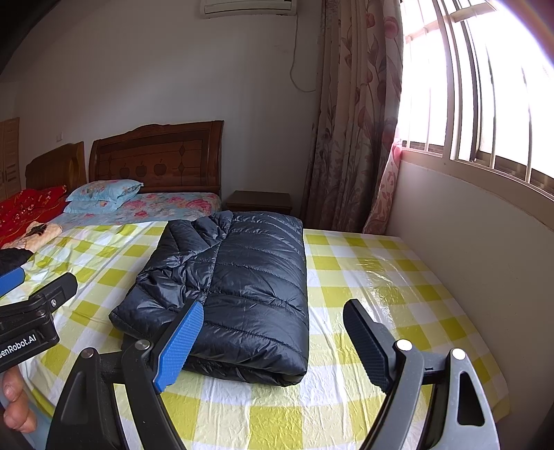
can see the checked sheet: Yes.
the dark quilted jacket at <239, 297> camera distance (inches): 9
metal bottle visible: No.
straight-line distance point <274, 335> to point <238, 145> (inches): 60
